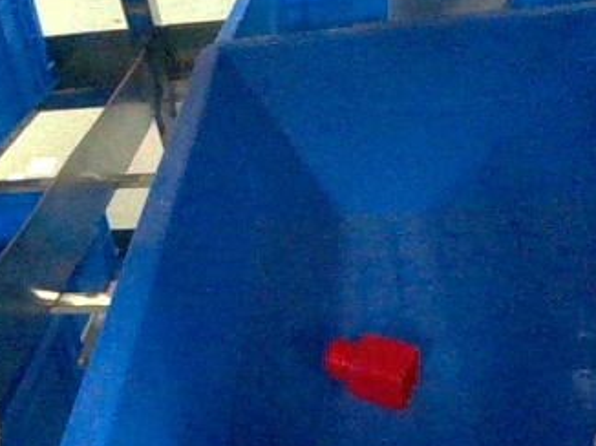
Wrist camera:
The small red plastic block, left or right of the fingertips, and how much?
right: 7.8 centimetres
How far forward until the jaws are level with the small red plastic block?
28.7 centimetres
